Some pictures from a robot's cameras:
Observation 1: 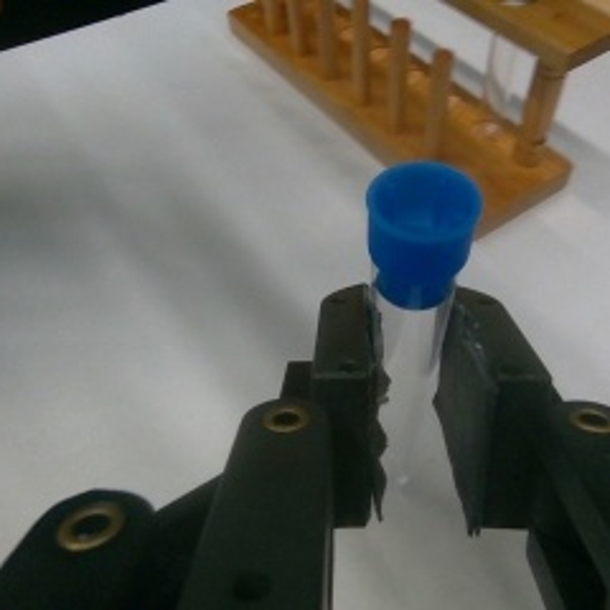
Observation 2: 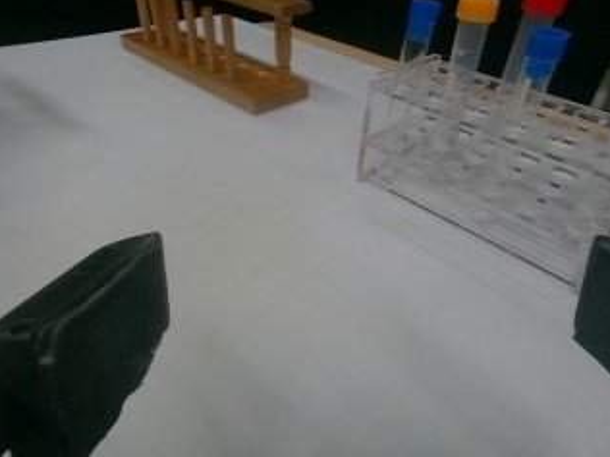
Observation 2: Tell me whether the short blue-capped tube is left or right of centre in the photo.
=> Right
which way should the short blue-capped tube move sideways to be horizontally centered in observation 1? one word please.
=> Left
